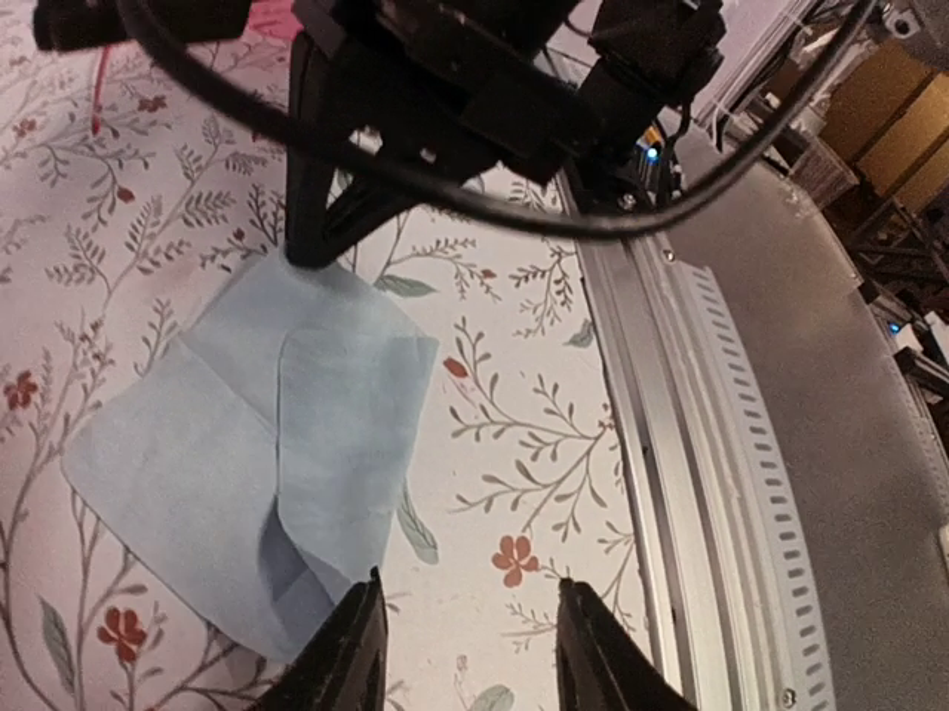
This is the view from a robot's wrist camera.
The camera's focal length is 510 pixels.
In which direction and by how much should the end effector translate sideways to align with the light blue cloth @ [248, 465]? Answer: 7.2 centimeters to the left
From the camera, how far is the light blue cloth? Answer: 15.0 centimeters
